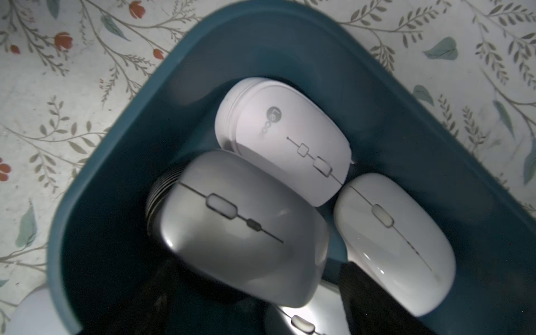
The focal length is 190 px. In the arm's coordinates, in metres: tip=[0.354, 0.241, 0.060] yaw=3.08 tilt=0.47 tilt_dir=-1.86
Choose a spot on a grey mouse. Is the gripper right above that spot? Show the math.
Grey mouse: at (235, 224)
Spot straight below the gripper: (261, 271)
Offset right in the picture ≈ -0.013 m
Offset up in the picture ≈ 0.023 m
Picture right, in the arm's axes = (cos(yaw), sin(yaw)) = (cos(3.08), sin(3.08)) = (-0.998, 0.062)
Picture up, in the arm's axes = (-sin(yaw), cos(yaw)) = (-0.062, -0.998)
Move = offset right · picture right + offset up · picture up = -0.013 · (-0.998, 0.062) + 0.023 · (-0.062, -0.998) = (0.012, -0.024) m
Goal = tip + move = (0.354, 0.241) + (0.012, -0.024) = (0.366, 0.217) m
Distance to move = √(0.012² + (-0.024)²) = 0.027 m
Lined up (within 0.02 m)? 0.027 ≥ 0.02, so no
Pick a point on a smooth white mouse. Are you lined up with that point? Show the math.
Smooth white mouse: at (399, 247)
Spot straight below the gripper: (261, 271)
Offset right in the picture ≈ 0.098 m
Offset up in the picture ≈ -0.002 m
Picture right, in the arm's axes = (cos(yaw), sin(yaw)) = (cos(3.08), sin(3.08)) = (-0.998, 0.062)
Picture up, in the arm's axes = (-sin(yaw), cos(yaw)) = (-0.062, -0.998)
Move = offset right · picture right + offset up · picture up = 0.098 · (-0.998, 0.062) + (-0.002) · (-0.062, -0.998) = (-0.098, 0.008) m
Goal = tip + move = (0.354, 0.241) + (-0.098, 0.008) = (0.256, 0.249) m
Distance to move = √((-0.098)² + 0.008²) = 0.098 m
Lined up (within 0.02 m)? 0.098 ≥ 0.02, so no
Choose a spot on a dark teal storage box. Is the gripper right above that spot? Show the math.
Dark teal storage box: at (276, 40)
Spot straight below the gripper: (261, 271)
Offset right in the picture ≈ 0.006 m
Offset up in the picture ≈ 0.108 m
Picture right, in the arm's axes = (cos(yaw), sin(yaw)) = (cos(3.08), sin(3.08)) = (-0.998, 0.062)
Picture up, in the arm's axes = (-sin(yaw), cos(yaw)) = (-0.062, -0.998)
Move = offset right · picture right + offset up · picture up = 0.006 · (-0.998, 0.062) + 0.108 · (-0.062, -0.998) = (-0.013, -0.107) m
Goal = tip + move = (0.354, 0.241) + (-0.013, -0.107) = (0.341, 0.134) m
Distance to move = √((-0.013)² + (-0.107)²) = 0.108 m
Lined up (within 0.02 m)? 0.108 ≥ 0.02, so no
